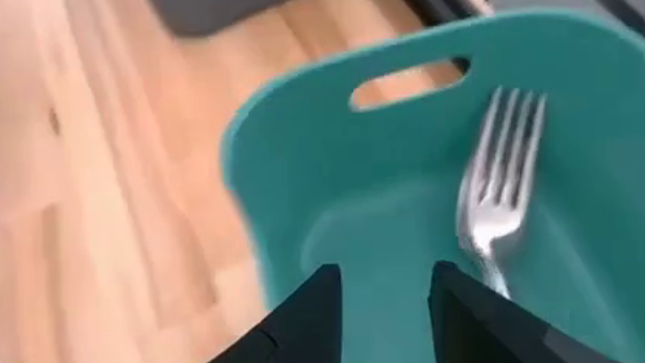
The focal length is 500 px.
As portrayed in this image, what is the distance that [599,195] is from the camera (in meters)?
0.187

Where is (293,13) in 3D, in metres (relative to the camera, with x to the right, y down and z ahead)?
(-0.016, -0.097, 0.293)

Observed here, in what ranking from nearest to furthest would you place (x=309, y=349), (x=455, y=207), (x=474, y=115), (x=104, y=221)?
(x=309, y=349) < (x=474, y=115) < (x=455, y=207) < (x=104, y=221)

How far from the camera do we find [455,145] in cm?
20.4

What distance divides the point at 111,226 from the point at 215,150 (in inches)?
2.32

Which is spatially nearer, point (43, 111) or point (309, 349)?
point (309, 349)

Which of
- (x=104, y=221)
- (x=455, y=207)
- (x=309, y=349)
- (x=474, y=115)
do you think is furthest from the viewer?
(x=104, y=221)

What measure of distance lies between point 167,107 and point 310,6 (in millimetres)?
101

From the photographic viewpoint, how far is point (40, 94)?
0.279m

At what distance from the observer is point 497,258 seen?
0.191 meters

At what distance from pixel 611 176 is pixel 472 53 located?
0.069 metres

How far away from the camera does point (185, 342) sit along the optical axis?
0.203 m

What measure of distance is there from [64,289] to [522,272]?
0.635ft

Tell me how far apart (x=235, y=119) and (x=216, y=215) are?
3.62 inches

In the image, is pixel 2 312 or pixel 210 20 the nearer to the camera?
pixel 2 312

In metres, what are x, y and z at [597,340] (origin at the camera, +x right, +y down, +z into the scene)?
(0.104, 0.060, 0.182)

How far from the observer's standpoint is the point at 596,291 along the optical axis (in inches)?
7.57

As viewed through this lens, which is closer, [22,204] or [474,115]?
[474,115]

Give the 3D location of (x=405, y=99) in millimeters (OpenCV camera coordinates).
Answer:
(30, -29, 179)

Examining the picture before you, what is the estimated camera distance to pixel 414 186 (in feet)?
0.702

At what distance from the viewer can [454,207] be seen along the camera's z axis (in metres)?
0.215

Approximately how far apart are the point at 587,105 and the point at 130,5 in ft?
0.857

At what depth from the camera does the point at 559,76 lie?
177 millimetres
